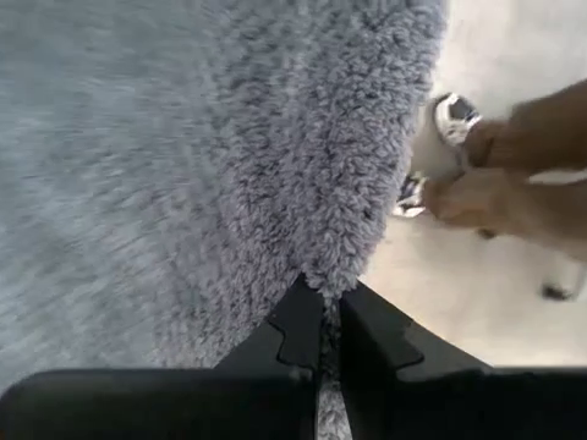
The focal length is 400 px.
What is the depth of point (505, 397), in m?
0.04
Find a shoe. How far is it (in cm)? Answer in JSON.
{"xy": [457, 116], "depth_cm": 25.3}
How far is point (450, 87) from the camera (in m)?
0.25
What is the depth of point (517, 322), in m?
0.31
